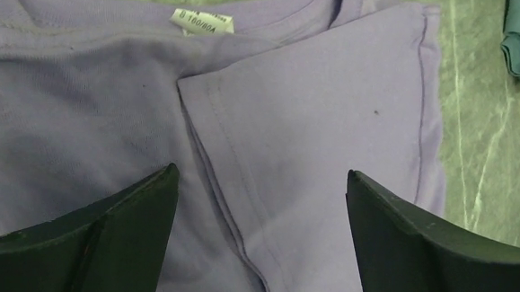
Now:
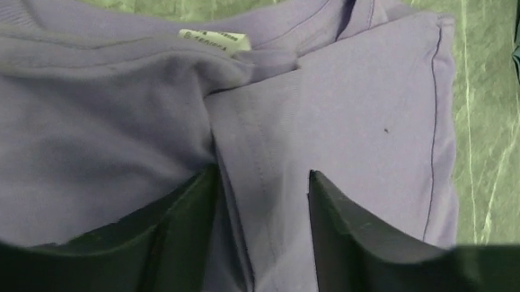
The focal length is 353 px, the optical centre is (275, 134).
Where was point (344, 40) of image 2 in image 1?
[335, 29]
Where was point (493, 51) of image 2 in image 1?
[482, 41]
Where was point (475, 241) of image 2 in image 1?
[465, 219]
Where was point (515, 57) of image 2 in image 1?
[503, 47]
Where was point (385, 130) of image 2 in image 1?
[375, 112]
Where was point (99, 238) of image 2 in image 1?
on the gripper
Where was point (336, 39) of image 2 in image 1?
[328, 28]
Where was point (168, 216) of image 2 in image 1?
on the gripper
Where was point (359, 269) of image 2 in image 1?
on the gripper
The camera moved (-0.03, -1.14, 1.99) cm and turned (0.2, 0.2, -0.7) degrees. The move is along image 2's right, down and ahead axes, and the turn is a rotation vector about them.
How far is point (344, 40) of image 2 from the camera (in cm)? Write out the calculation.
In image 1: (335, 29)
Lens distortion: small
Corrected for the turn = (335, 29) rotated by (-0.2, -0.2, 0.7) degrees = (335, 31)
Disparity in x = 335 − 344 = -9 px, too small to triangulate
Depth by eye ≈ 19.9 cm
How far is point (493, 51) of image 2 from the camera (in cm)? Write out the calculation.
In image 1: (482, 41)
Lens distortion: small
Corrected for the turn = (482, 41) rotated by (-0.2, -0.2, 0.7) degrees = (481, 45)
Disparity in x = 481 − 493 = -12 px
Pixels from centre = 481 − 275 = 206 px
Depth = (focal length × move right − pixels from centre × move ahead) ÷ disparity = (353 × (-0.03) − 206 × 1.99) ÷ (-12) = (-10.59 − 409.94) ÷ (-12) = -420.53 ÷ (-12) = 35.0 cm
